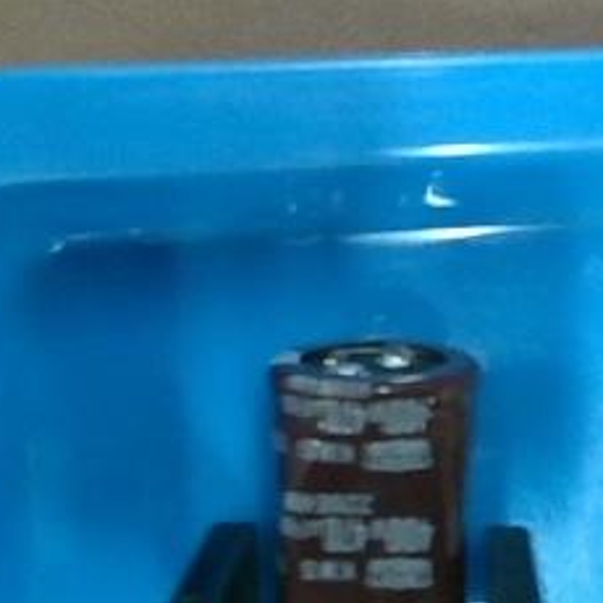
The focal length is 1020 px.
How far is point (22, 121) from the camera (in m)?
0.117
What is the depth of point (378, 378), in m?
0.128
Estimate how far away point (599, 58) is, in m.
0.126
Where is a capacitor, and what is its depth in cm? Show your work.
Position in the image: (370, 575)
Endpoints: (276, 582), (462, 582)
Span in the image = 462 − 276 = 186 px
Real span ≈ 2.4 cm
Distance from the camera = focal length × real span / span in the image = 1020 × 2.4 / 186 = 13.2 cm
